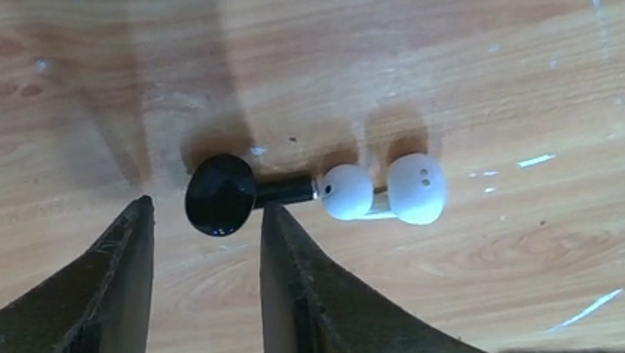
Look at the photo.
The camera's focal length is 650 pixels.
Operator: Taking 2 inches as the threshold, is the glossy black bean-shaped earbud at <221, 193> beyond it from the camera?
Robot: Yes.
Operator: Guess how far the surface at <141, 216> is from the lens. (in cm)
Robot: 12.9
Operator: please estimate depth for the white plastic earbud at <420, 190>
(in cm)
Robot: 14.9
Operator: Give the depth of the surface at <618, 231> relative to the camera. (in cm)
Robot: 20.9
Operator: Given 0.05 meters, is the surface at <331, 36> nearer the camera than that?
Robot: No.
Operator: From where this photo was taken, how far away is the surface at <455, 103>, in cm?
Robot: 14.7
